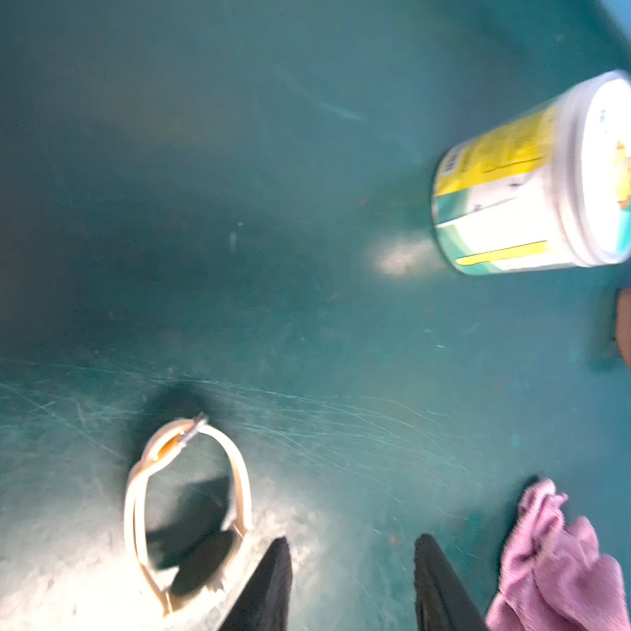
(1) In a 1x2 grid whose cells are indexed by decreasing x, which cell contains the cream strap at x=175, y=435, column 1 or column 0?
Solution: Column 1.
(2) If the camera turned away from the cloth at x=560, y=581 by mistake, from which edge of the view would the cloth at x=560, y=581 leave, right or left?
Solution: Right.
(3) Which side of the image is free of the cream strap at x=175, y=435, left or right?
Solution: Right.
